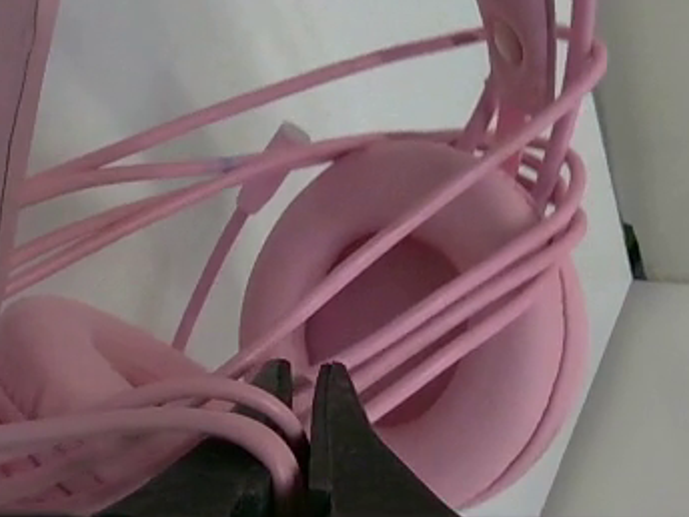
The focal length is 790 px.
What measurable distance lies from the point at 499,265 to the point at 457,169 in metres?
0.03

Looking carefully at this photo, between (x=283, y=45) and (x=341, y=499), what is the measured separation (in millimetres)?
294

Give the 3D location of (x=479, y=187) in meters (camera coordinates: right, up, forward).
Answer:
(0.032, 0.017, 0.190)

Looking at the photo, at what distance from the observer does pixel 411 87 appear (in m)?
0.43

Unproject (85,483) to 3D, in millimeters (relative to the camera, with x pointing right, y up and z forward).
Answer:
(-40, -35, 120)

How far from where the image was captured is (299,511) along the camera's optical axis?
78 mm

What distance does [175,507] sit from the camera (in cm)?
7.8

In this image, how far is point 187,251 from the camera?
312 millimetres

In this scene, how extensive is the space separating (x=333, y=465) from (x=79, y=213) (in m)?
0.20

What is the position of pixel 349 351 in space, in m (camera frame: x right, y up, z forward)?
(0.001, -0.021, 0.174)

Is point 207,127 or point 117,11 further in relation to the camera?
point 207,127

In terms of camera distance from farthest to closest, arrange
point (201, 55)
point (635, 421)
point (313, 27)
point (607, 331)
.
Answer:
point (607, 331) > point (635, 421) > point (313, 27) > point (201, 55)

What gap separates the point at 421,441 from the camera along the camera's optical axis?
195 mm

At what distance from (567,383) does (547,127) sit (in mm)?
63

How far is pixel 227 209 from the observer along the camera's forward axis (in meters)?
0.33

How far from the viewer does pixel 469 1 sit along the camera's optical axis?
0.48 m

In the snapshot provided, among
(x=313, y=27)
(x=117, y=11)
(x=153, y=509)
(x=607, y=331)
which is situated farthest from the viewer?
(x=607, y=331)

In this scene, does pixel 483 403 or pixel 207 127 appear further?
pixel 207 127

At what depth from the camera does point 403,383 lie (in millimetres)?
179

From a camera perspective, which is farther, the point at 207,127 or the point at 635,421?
the point at 635,421

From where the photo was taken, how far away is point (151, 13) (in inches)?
11.45

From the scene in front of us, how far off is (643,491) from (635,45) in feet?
1.21

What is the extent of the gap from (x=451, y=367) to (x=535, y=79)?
73 mm
